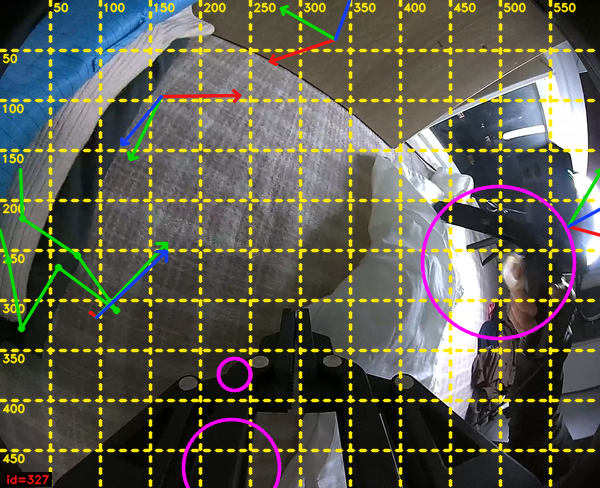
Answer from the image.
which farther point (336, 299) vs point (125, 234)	point (336, 299)
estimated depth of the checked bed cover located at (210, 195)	12.6 centimeters
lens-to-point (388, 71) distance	16.9 centimeters
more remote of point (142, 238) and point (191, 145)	point (191, 145)
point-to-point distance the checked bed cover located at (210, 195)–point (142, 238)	4.7 centimeters
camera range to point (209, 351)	11.1 centimeters
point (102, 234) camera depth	8.7 centimeters
